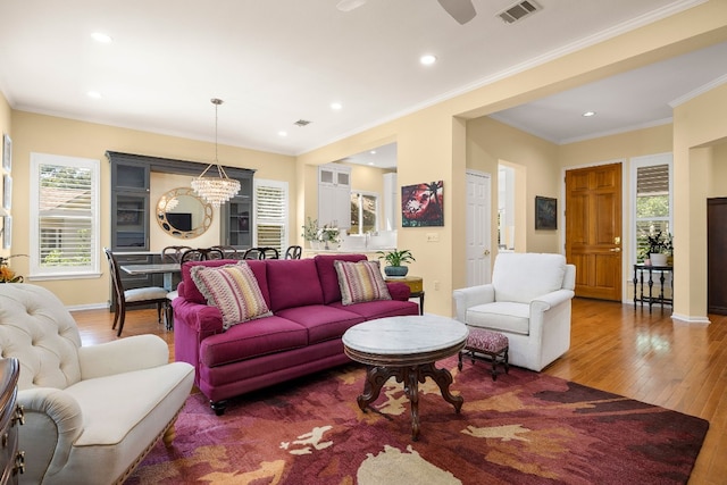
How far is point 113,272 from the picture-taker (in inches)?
172

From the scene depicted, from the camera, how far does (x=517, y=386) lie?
9.11 ft

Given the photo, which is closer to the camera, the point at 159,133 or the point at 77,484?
the point at 77,484

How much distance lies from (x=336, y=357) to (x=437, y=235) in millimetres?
2571

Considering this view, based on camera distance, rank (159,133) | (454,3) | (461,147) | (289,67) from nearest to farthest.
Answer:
1. (454,3)
2. (289,67)
3. (461,147)
4. (159,133)

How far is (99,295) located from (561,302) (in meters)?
6.44

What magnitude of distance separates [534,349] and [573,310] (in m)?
3.39

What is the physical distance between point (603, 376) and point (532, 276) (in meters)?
0.99

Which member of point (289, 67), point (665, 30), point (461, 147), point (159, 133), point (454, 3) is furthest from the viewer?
point (159, 133)

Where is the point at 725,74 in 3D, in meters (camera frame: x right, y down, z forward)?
(4.20, -1.95, 4.29)

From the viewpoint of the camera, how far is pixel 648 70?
4223 millimetres

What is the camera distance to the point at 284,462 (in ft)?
6.05

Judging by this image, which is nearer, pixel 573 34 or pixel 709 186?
pixel 573 34

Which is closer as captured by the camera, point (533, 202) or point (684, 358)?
point (684, 358)

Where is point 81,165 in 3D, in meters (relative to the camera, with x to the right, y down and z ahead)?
(-4.34, -1.19, 5.68)

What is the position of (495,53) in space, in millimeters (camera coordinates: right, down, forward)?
(1351, -1925, 3770)

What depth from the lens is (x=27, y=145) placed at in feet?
17.3

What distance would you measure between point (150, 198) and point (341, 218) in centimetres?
381

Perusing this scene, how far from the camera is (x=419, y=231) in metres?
5.22

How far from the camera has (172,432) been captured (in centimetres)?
196

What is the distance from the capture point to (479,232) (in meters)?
5.56

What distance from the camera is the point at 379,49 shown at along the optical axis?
3.70 metres

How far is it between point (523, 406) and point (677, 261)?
4.24 meters
